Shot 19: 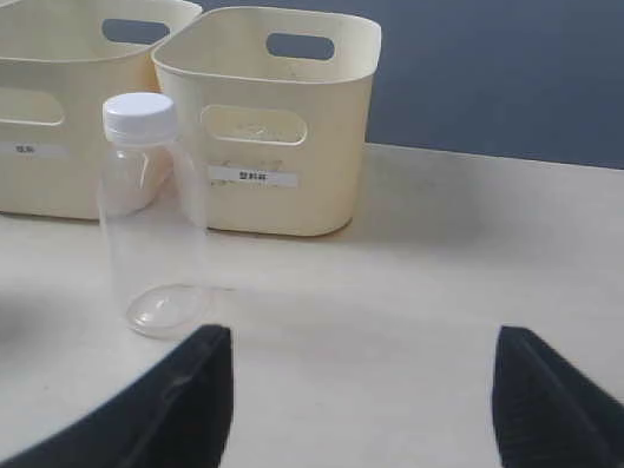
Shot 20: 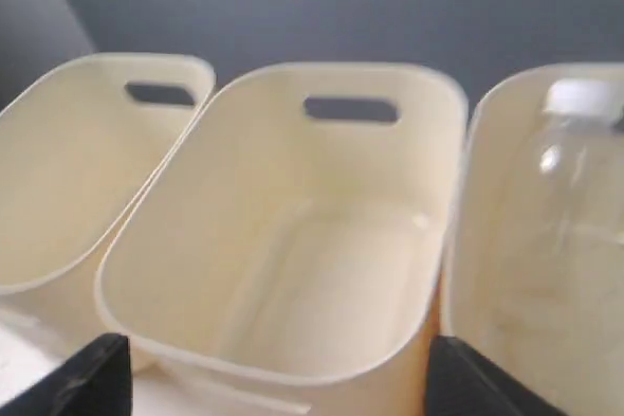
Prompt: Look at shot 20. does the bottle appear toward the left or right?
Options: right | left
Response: right

